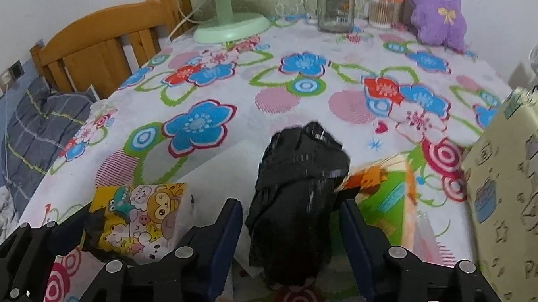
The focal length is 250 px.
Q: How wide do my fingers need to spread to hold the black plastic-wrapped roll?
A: 41 mm
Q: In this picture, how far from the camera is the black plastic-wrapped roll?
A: 126 mm
